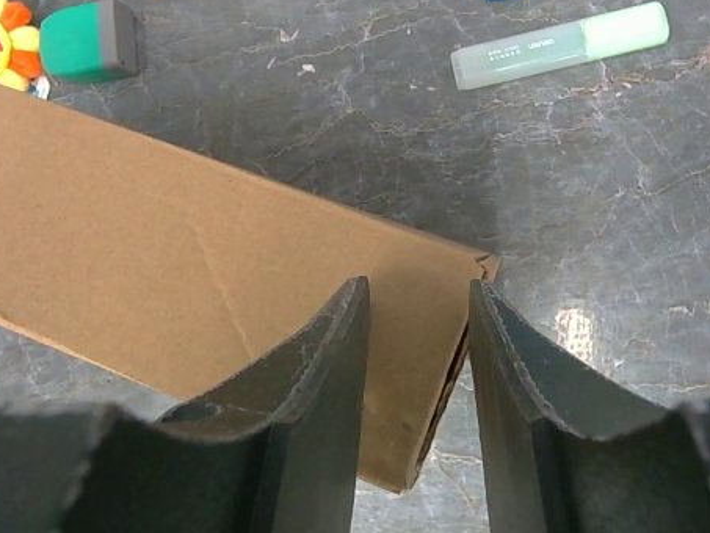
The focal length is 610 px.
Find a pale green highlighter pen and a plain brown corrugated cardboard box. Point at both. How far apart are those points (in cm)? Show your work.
Pale green highlighter pen: pixel (637, 27), depth: about 32.3 cm
Plain brown corrugated cardboard box: pixel (144, 257), depth: about 18.1 cm
Difference across the image: about 22.4 cm
Depth difference = 32.3 - 18.1 = 14.2 cm
Total distance = sqrt(difference across the image^2 + depth difference^2) = sqrt(22.4^2 + 14.2^2) = 26.5 cm
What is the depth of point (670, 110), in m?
0.33
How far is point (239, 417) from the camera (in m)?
0.07
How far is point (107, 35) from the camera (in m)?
0.36
